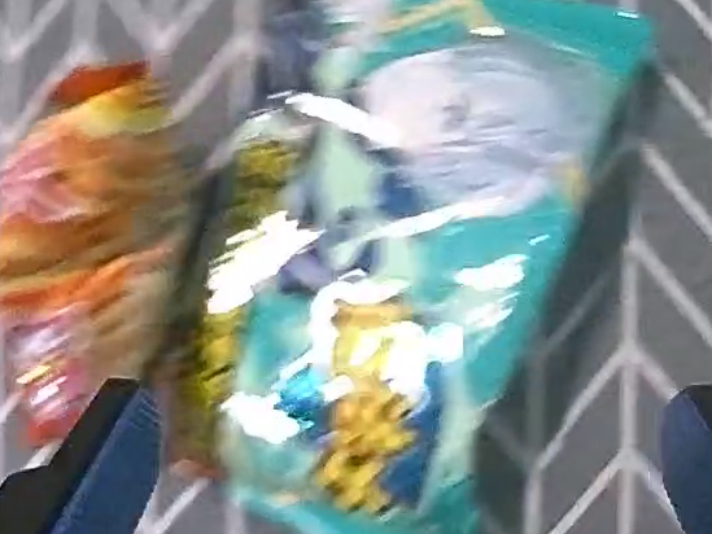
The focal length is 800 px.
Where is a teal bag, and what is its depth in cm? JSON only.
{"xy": [424, 144], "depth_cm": 19.9}
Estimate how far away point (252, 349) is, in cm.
19.9
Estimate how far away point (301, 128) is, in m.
0.211
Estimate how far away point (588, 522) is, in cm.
20.9
